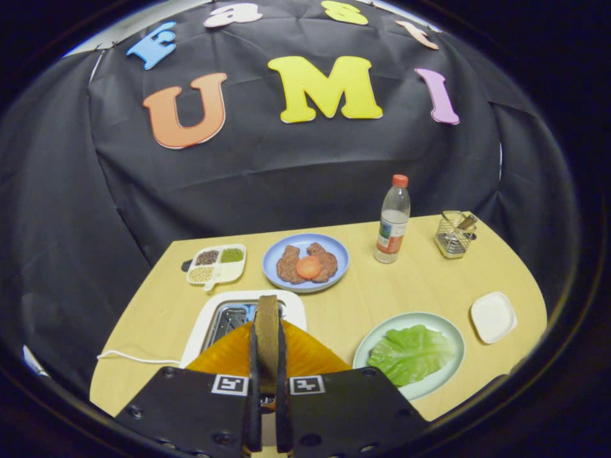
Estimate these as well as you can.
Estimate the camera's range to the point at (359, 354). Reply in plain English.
The camera is separated from the point at (359, 354) by 257 millimeters.
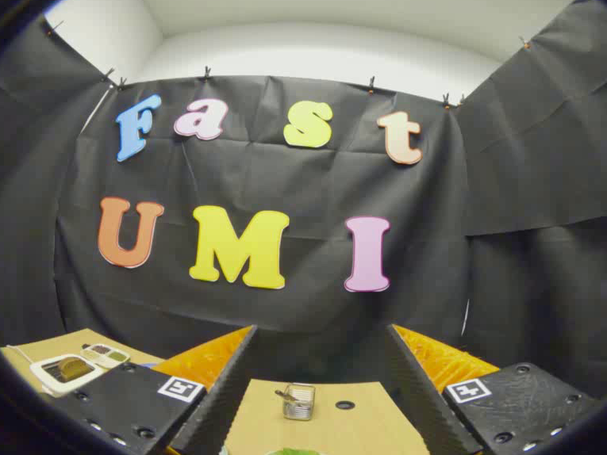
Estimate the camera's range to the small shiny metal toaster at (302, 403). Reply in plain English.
The camera is separated from the small shiny metal toaster at (302, 403) by 506 millimeters.
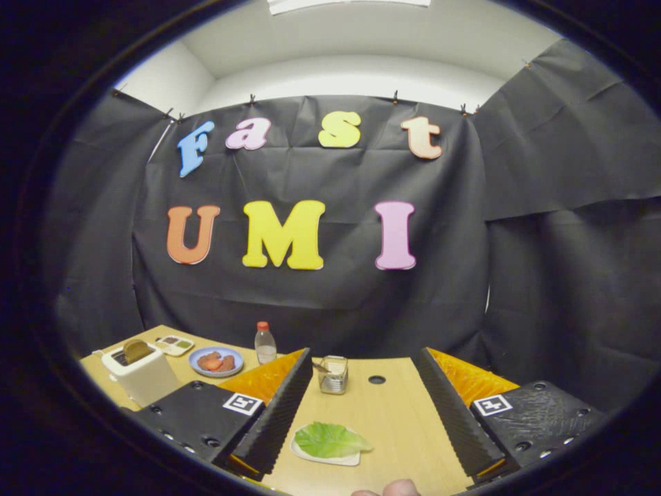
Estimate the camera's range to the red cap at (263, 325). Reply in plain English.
The camera is separated from the red cap at (263, 325) by 566 millimeters.
